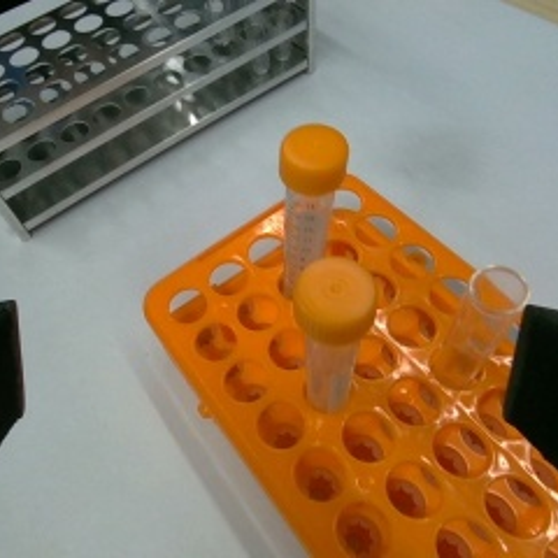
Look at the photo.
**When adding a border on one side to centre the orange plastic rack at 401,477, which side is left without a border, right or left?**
left

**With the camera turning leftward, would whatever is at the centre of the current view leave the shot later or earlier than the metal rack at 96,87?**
earlier

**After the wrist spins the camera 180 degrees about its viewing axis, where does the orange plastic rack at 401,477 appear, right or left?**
left

